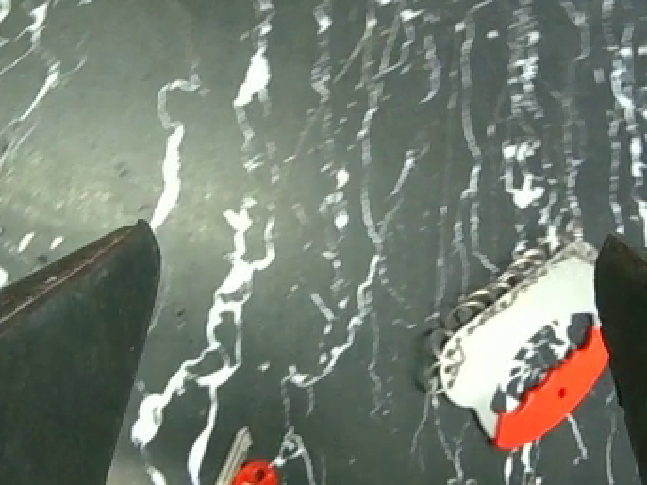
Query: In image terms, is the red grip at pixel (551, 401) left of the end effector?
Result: no
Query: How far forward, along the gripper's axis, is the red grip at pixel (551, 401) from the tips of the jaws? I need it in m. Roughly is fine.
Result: about 0.09 m
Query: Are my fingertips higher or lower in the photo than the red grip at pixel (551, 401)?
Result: higher
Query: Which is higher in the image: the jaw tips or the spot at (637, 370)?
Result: the jaw tips
